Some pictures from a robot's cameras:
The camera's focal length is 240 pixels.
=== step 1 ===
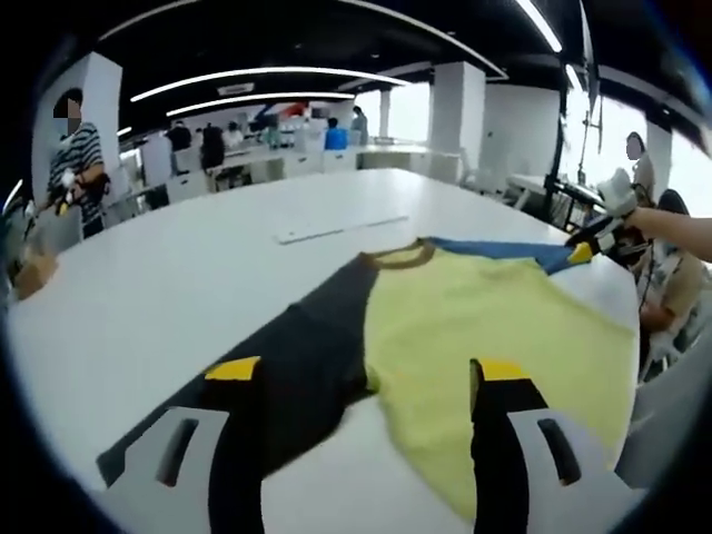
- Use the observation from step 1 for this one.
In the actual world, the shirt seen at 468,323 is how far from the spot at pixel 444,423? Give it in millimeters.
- 125mm.
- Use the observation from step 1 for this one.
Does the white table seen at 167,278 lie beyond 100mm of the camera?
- Yes.
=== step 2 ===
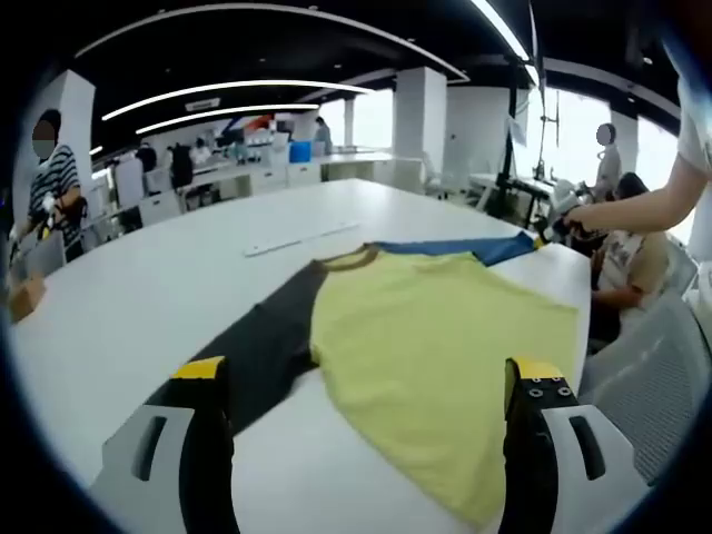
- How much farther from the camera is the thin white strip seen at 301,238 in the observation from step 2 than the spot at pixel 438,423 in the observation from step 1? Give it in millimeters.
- 375mm.
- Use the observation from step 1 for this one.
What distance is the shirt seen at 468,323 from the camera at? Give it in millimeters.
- 244mm.
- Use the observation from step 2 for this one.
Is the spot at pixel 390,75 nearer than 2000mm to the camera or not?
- No.
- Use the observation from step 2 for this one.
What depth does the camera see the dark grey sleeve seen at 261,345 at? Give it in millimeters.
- 250mm.
